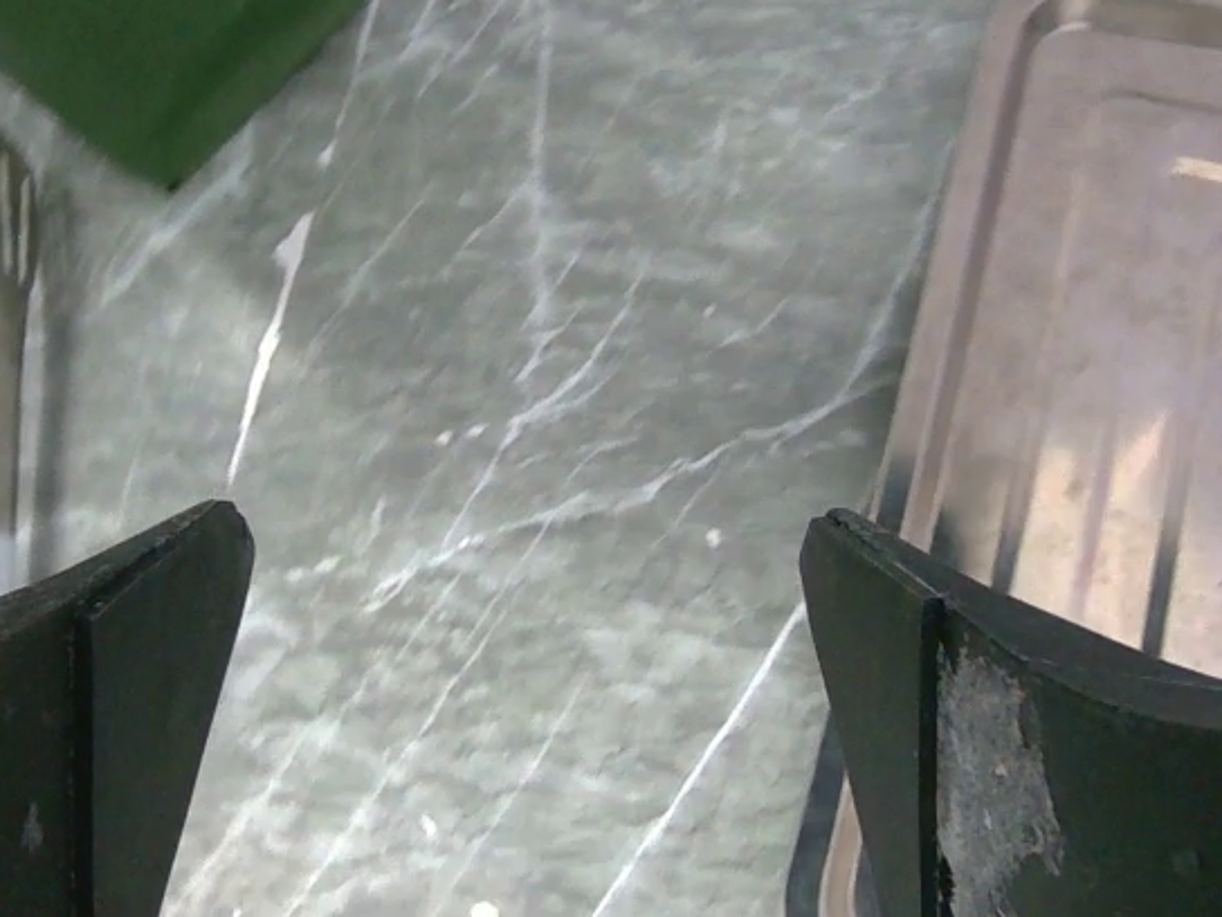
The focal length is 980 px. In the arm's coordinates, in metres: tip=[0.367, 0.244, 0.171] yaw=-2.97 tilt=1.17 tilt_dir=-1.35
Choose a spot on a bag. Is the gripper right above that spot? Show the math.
Bag: at (142, 10)
Where the gripper would land: (607, 620)
Gap right in the image ≈ -0.135 m
Gap up in the image ≈ 0.177 m
Image right, in the arm's axes = (cos(yaw), sin(yaw)) = (cos(-2.97), sin(-2.97)) = (-0.985, -0.171)
Image up, in the arm's axes = (-sin(yaw), cos(yaw)) = (0.171, -0.985)
Move = gap right × image right + gap up × image up = -0.135 × (-0.985, -0.171) + 0.177 × (0.171, -0.985) = (0.163, -0.151) m
Target = tip + move = (0.367, 0.244) + (0.163, -0.151) = (0.530, 0.093) m
Length of the move = √(0.163² + (-0.151)²) = 0.222 m
Lined up (within 0.02 m)? 0.222 ≥ 0.02, so no
